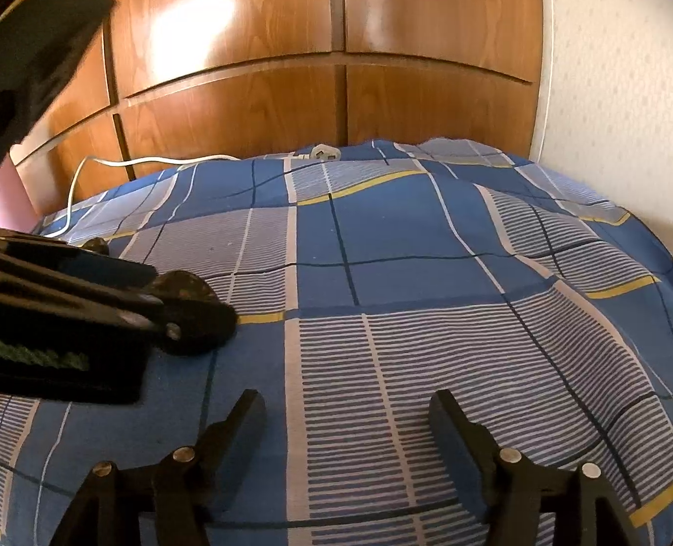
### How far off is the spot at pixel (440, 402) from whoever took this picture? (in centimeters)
9.4 centimeters.

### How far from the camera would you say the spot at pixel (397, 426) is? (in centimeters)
10.6 centimeters.

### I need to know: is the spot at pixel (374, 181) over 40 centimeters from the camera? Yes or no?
No.

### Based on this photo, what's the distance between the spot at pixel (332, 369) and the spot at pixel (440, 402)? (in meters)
0.054 meters.

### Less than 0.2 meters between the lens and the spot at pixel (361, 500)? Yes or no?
Yes.

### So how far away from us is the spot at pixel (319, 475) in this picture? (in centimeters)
8.9 centimeters.

